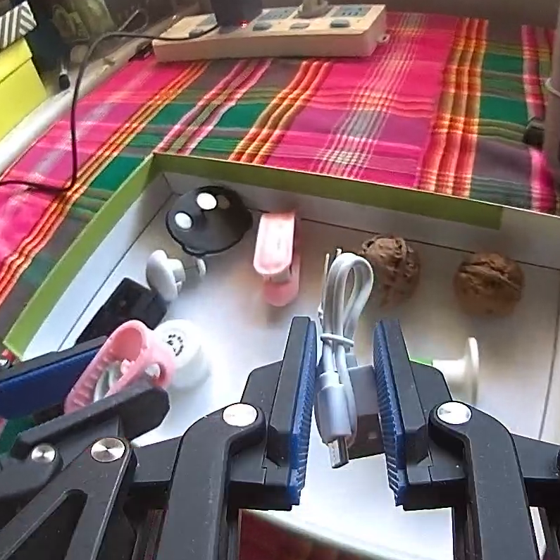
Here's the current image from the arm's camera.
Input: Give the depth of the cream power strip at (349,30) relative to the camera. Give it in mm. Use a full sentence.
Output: Measured from the camera, the cream power strip at (349,30) is 353 millimeters away.
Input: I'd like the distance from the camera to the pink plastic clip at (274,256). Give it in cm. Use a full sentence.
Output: The pink plastic clip at (274,256) appears at a camera distance of 18.8 centimeters.
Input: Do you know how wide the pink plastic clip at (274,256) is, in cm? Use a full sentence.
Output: The pink plastic clip at (274,256) measures 2.0 centimeters across.
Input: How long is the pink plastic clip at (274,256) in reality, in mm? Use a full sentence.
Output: In real life, the pink plastic clip at (274,256) is about 44 millimeters long.
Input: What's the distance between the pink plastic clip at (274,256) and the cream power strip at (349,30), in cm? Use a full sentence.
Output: The cream power strip at (349,30) lies at a distance from the pink plastic clip at (274,256) of about 24.8 centimeters.
